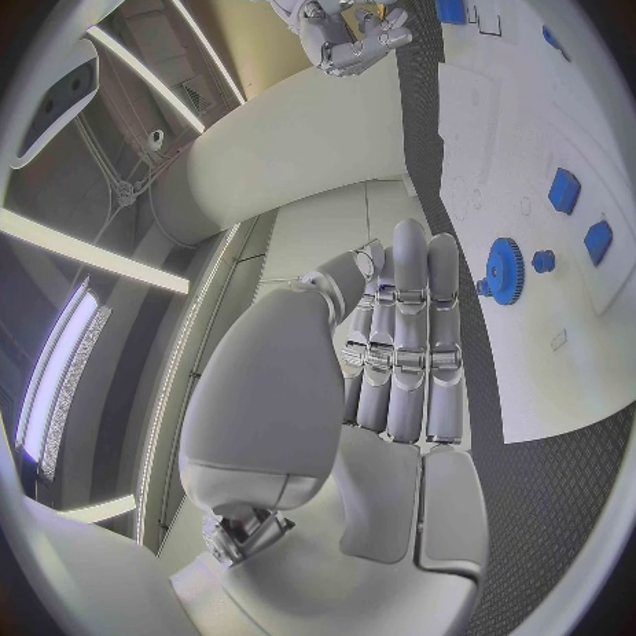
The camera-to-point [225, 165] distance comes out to 100 cm.
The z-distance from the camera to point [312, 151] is 91 cm.
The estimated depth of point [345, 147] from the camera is 86 cm.
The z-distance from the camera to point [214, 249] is 146 cm.
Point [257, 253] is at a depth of 174 cm.
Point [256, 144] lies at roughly 91 cm from the camera.
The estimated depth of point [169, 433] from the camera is 121 cm.
